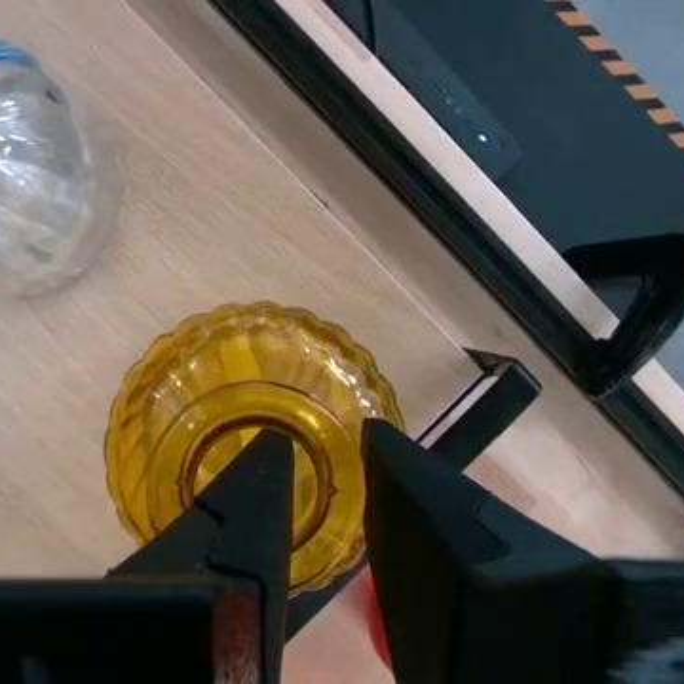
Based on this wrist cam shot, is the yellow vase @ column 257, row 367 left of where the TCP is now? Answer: Yes.
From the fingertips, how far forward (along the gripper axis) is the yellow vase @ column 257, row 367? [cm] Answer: Close to 1.1 cm.
